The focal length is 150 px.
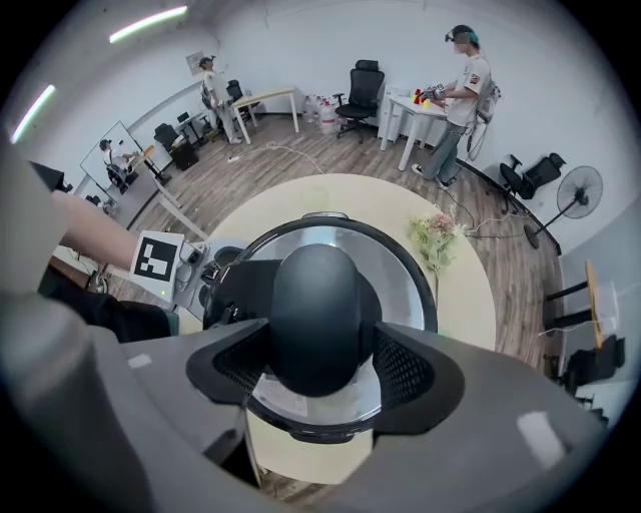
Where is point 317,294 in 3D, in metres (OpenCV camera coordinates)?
(-0.001, 0.028, 0.096)

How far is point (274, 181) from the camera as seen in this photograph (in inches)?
68.56

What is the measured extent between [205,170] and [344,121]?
2638 millimetres

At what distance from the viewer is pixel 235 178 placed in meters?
1.877

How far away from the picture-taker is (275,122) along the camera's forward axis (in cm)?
274.3

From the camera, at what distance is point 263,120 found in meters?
2.921

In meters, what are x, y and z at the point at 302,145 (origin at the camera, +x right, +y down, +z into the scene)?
(-0.256, -1.660, 2.096)

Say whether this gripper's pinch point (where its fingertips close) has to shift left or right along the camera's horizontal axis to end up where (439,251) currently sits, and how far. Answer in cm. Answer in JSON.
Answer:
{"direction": "right", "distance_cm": 33.5}

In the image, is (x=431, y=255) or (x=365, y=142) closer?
(x=431, y=255)

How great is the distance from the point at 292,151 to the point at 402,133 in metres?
1.856

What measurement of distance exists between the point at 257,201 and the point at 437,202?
71.24 inches

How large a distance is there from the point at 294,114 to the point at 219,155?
1.603 meters

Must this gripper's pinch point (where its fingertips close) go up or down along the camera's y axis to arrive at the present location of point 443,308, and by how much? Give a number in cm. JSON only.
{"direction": "down", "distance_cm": 9.7}

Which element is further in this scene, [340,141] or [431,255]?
[340,141]

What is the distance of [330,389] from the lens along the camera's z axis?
3.82 inches

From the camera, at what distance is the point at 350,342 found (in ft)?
0.315

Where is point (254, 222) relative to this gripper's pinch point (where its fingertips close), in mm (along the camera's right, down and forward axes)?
(-211, -149, 379)

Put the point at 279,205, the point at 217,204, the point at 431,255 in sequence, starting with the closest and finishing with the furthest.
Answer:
the point at 431,255 < the point at 279,205 < the point at 217,204

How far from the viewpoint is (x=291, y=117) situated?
2794 millimetres

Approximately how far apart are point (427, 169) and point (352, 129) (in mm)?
1473

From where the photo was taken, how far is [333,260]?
0.327ft

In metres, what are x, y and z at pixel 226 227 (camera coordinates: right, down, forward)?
(-0.328, -0.083, 0.487)

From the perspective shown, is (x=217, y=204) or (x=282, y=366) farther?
(x=217, y=204)

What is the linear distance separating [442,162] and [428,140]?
0.974 m

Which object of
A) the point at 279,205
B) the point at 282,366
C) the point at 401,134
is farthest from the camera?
the point at 401,134

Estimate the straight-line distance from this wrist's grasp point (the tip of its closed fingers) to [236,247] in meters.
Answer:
0.189

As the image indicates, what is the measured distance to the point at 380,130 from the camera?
1.939m
